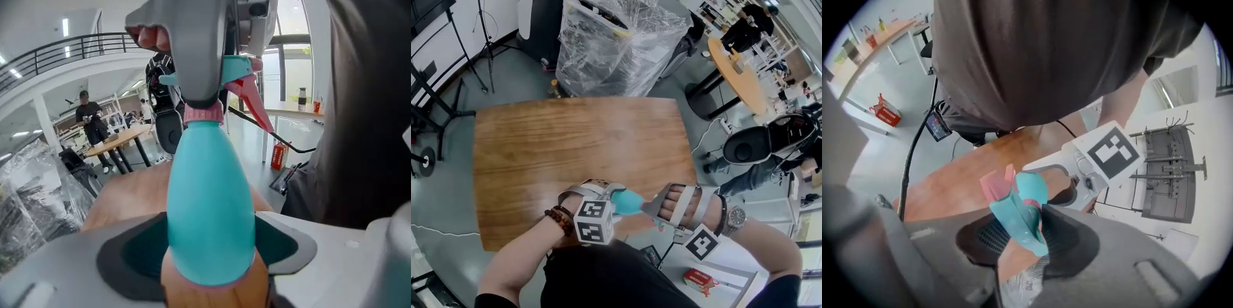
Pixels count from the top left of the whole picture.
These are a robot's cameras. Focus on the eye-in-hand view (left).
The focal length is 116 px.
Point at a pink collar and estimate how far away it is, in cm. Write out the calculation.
Location: (203, 114)
Edge pixels: (184, 113), (222, 112)
Size in pixels = sqrt((222 - 184)^2 + (113 - 112)^2) = 38 px
Physical size ≈ 3.3 cm
Depth = focal length * physical size / size in pixels = 116 * 3.3 / 38 = 10.1 cm
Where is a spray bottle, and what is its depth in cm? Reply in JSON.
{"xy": [211, 201], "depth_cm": 7.9}
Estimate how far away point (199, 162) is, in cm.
8.7
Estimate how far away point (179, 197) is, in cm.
8.6
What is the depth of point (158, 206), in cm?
30.5
